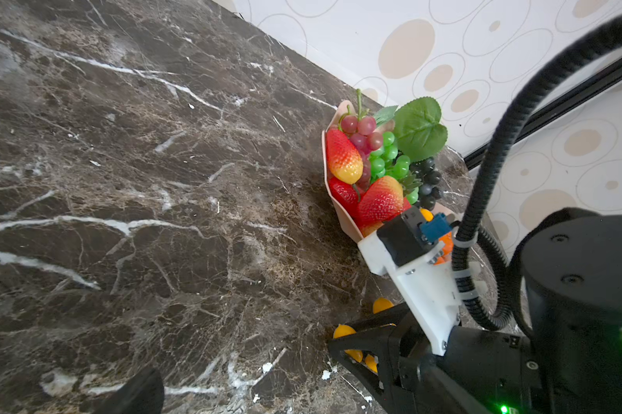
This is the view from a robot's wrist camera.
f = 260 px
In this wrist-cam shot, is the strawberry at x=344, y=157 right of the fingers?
yes
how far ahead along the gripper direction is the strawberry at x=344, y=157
That'd be 215 mm.
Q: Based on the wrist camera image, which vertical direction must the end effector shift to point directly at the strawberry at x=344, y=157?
Looks like up.
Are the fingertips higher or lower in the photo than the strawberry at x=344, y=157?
The fingertips are lower in the photo.
